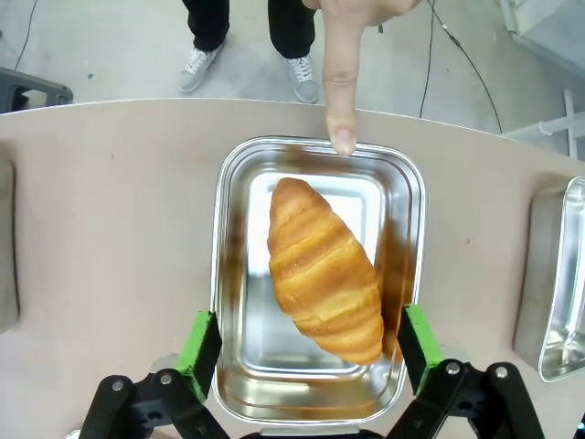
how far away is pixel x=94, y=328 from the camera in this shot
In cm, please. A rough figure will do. 24
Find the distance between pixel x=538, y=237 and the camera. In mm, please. 234
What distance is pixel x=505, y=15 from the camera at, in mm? 1137
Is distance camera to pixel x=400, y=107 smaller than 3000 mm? yes
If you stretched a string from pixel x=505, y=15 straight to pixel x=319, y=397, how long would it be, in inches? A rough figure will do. 71
